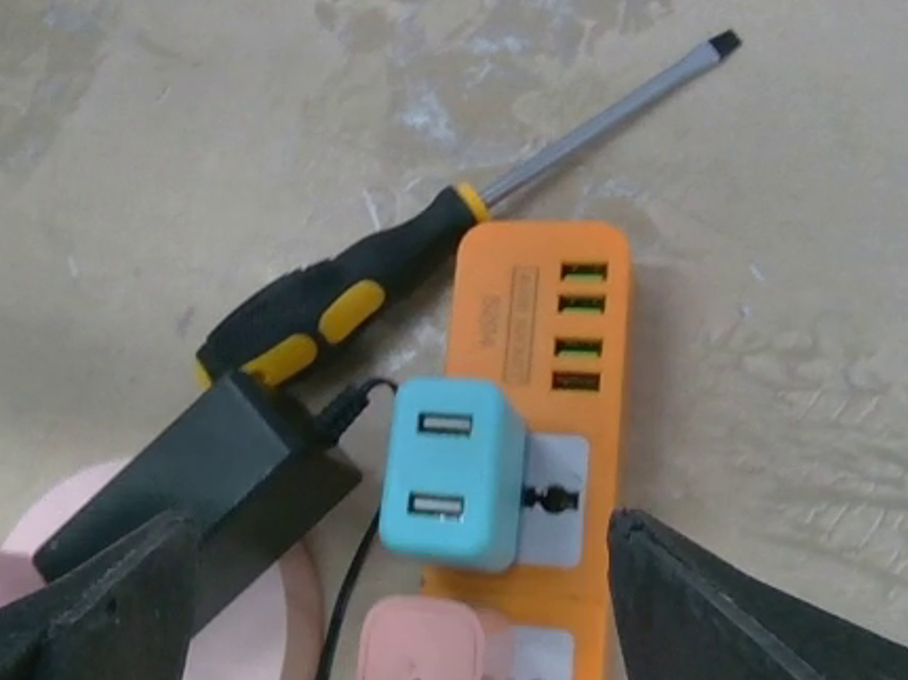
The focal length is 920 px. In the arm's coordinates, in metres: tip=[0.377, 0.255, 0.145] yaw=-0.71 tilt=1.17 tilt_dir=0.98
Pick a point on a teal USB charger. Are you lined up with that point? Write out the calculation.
Teal USB charger: pixel (451, 500)
Spot straight below the gripper: (500, 597)
Offset right in the picture ≈ -0.003 m
Offset up in the picture ≈ 0.016 m
Picture right, in the arm's axes = (cos(yaw), sin(yaw)) = (cos(-0.71), sin(-0.71)) = (0.758, -0.652)
Picture up, in the arm's axes = (-sin(yaw), cos(yaw)) = (0.652, 0.758)
Move = offset right · picture right + offset up · picture up = -0.003 · (0.758, -0.652) + 0.016 · (0.652, 0.758) = (0.008, 0.014) m
New position = tip + move = (0.377, 0.255) + (0.008, 0.014) = (0.385, 0.269) m
Distance to move = √(0.008² + 0.014²) = 0.016 m
Lined up (within 0.02 m)? 0.016 < 0.02, so yes
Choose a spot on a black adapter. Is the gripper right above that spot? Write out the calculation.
Black adapter: pixel (239, 468)
Spot straight below the gripper: (500, 597)
Offset right in the picture ≈ -0.055 m
Offset up in the picture ≈ 0.027 m
Picture right, in the arm's axes = (cos(yaw), sin(yaw)) = (cos(-0.71), sin(-0.71)) = (0.758, -0.652)
Picture up, in the arm's axes = (-sin(yaw), cos(yaw)) = (0.652, 0.758)
Move = offset right · picture right + offset up · picture up = -0.055 · (0.758, -0.652) + 0.027 · (0.652, 0.758) = (-0.024, 0.056) m
New position = tip + move = (0.377, 0.255) + (-0.024, 0.056) = (0.353, 0.311) m
Distance to move = √((-0.024)² + 0.056²) = 0.061 m
Lined up (within 0.02 m)? 0.061 ≥ 0.02, so no
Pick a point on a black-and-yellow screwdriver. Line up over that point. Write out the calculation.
Black-and-yellow screwdriver: pixel (308, 312)
Spot straight below the gripper: (500, 597)
Offset right in the picture ≈ -0.055 m
Offset up in the picture ≈ 0.084 m
Picture right, in the arm's axes = (cos(yaw), sin(yaw)) = (cos(-0.71), sin(-0.71)) = (0.758, -0.652)
Picture up, in the arm's axes = (-sin(yaw), cos(yaw)) = (0.652, 0.758)
Move = offset right · picture right + offset up · picture up = -0.055 · (0.758, -0.652) + 0.084 · (0.652, 0.758) = (0.013, 0.100) m
New position = tip + move = (0.377, 0.255) + (0.013, 0.100) = (0.390, 0.355) m
Distance to move = √(0.013² + 0.100²) = 0.101 m
Lined up before the move (within 0.02 m)? 0.101 ≥ 0.02, so no
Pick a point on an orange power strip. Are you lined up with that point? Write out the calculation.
Orange power strip: pixel (544, 270)
Spot straight below the gripper: (500, 597)
Offset right in the picture ≈ 0.015 m
Offset up in the picture ≈ 0.088 m
Picture right, in the arm's axes = (cos(yaw), sin(yaw)) = (cos(-0.71), sin(-0.71)) = (0.758, -0.652)
Picture up, in the arm's axes = (-sin(yaw), cos(yaw)) = (0.652, 0.758)
Move = offset right · picture right + offset up · picture up = 0.015 · (0.758, -0.652) + 0.088 · (0.652, 0.758) = (0.069, 0.057) m
New position = tip + move = (0.377, 0.255) + (0.069, 0.057) = (0.446, 0.312) m
Distance to move = √(0.069² + 0.057²) = 0.089 m
Lined up (within 0.02 m)? 0.089 ≥ 0.02, so no
